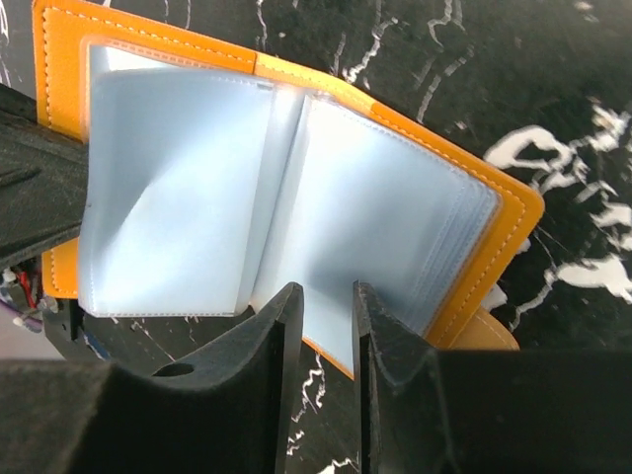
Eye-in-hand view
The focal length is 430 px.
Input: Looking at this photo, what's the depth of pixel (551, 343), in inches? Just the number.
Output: 4.8
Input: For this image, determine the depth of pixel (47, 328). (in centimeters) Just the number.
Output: 39.3
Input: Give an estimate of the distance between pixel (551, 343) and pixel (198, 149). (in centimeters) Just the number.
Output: 12.3
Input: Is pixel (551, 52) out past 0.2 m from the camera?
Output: No
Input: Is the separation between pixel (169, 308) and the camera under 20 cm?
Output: Yes
